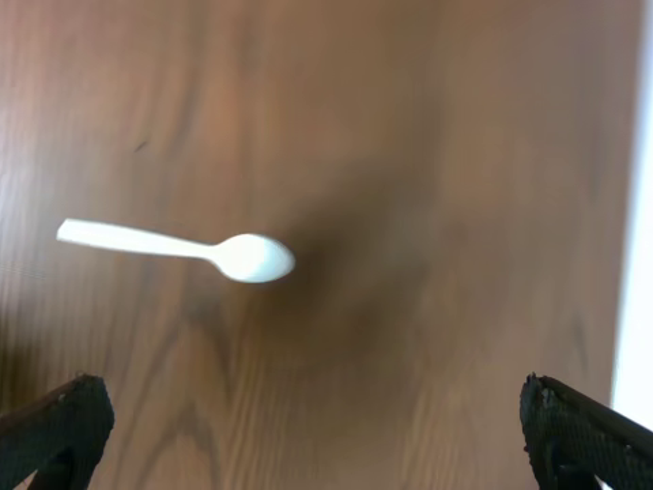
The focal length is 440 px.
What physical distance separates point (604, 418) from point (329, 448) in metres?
0.355

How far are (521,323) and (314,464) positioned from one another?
0.277 m

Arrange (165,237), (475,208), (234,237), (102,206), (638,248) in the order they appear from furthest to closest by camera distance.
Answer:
(638,248) > (475,208) > (234,237) > (165,237) > (102,206)

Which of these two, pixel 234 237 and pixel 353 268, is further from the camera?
pixel 353 268

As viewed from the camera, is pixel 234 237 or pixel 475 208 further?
pixel 475 208

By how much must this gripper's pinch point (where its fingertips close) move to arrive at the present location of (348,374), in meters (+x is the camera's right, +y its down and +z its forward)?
(0.024, 0.082, 0.301)

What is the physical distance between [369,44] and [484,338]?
31.7cm

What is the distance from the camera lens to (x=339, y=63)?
373 mm

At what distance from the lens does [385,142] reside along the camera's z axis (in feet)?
1.315

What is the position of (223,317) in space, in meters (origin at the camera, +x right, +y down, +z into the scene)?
(-0.080, 0.056, 0.339)

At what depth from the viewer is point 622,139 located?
0.573 metres

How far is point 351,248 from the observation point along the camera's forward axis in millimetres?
390

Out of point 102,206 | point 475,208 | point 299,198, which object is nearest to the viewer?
point 102,206

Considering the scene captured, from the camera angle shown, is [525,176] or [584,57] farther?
[584,57]

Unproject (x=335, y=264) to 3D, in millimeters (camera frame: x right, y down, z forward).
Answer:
(7, 17, 383)

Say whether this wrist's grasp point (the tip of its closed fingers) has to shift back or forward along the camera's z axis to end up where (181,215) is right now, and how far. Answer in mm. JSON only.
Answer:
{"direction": "forward", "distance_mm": 225}

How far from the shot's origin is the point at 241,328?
346 millimetres

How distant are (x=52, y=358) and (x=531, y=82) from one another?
0.518 m

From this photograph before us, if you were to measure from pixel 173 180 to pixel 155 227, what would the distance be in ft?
0.120

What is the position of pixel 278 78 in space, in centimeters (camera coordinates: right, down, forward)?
(-3.9, -13.2, 34.8)

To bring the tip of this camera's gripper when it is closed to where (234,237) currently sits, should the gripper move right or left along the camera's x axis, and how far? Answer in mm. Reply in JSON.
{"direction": "left", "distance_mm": 67}

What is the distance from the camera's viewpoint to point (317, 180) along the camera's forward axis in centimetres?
37.1

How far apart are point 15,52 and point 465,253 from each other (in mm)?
406

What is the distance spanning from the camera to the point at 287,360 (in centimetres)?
36.7

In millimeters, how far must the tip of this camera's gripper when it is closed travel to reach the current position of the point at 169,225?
252

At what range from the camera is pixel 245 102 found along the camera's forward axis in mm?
338

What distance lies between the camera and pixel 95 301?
0.296 metres
